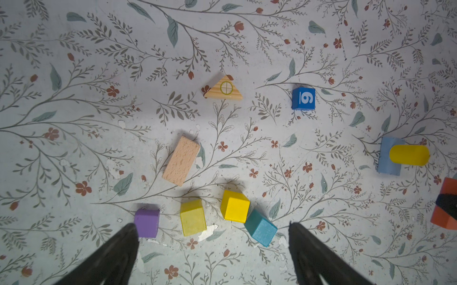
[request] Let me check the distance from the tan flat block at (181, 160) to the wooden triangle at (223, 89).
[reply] 11.0cm
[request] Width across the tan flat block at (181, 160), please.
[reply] 3.0cm
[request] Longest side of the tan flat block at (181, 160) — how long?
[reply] 6.0cm
